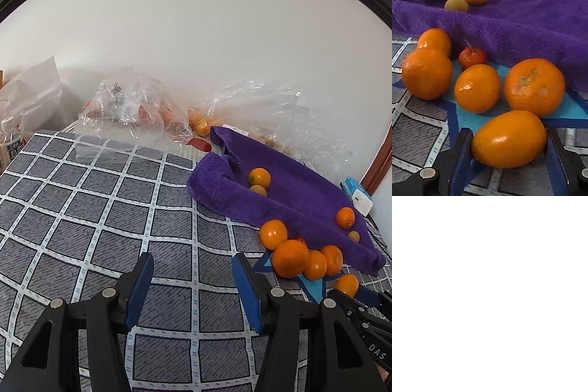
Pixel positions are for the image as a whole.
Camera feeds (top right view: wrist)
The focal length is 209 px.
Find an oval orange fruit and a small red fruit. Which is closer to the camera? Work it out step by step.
Oval orange fruit: at (508, 138), depth ≈ 9.9 cm
Small red fruit: at (472, 56), depth ≈ 15.8 cm
Depths: 9.9 < 15.8
Closer: oval orange fruit
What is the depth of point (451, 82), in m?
0.16
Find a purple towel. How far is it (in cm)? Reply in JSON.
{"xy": [558, 10], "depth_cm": 22.6}
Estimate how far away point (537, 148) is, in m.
0.10
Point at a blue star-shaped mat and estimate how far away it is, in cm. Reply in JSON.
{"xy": [571, 109], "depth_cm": 14.7}
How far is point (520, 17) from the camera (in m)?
0.21
